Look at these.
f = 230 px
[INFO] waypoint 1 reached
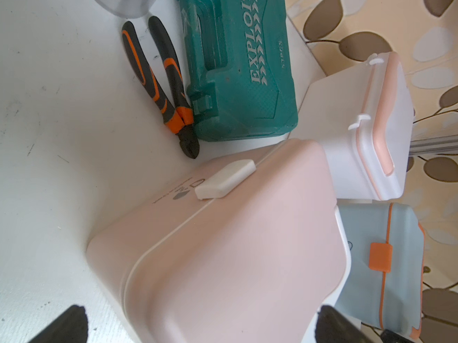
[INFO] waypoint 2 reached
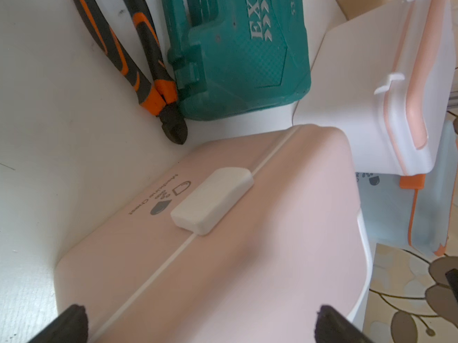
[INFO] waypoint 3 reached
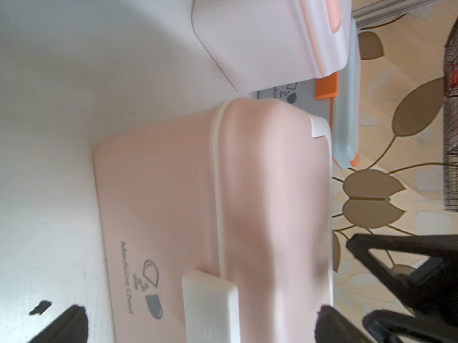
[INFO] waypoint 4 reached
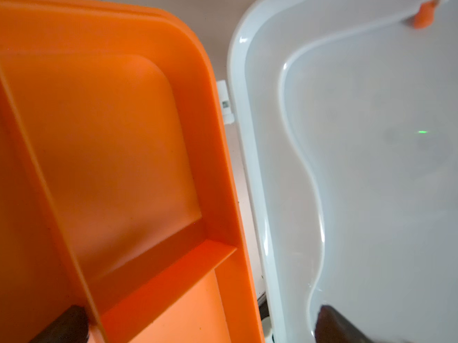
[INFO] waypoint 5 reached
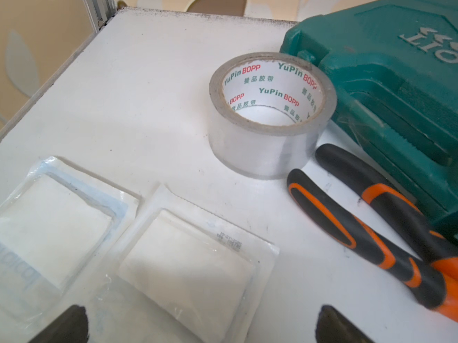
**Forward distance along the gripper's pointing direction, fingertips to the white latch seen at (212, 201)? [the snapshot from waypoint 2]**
Along the gripper's pointing direction, the white latch seen at (212, 201) lies ahead of the fingertips by 43 millimetres.

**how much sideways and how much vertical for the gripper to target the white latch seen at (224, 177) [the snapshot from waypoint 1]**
Depth aside, aligning with the white latch seen at (224, 177) needs a move of 17 millimetres right and 14 millimetres up.

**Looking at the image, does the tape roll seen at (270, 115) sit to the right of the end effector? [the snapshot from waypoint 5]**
Yes

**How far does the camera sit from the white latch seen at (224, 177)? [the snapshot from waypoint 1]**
The white latch seen at (224, 177) is at a depth of 173 millimetres.

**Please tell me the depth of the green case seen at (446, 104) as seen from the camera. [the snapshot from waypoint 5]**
The green case seen at (446, 104) has a depth from the camera of 156 millimetres.

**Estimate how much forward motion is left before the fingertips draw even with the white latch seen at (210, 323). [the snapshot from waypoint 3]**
The white latch seen at (210, 323) lies ahead of the gripper tips, along the gripper axis, by 18 millimetres.

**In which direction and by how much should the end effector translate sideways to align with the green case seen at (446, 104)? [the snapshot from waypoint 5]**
The TCP must translate sideways to align with the green case seen at (446, 104), by 164 millimetres right.

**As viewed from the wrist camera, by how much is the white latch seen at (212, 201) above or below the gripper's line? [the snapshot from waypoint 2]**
For the arm to point straight at the white latch seen at (212, 201), its up/down shift in the gripper's own frame is 26 millimetres up.

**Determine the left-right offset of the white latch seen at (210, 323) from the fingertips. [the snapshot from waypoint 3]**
The lateral offset of the white latch seen at (210, 323) from the gripper fingertips is 5 millimetres right.

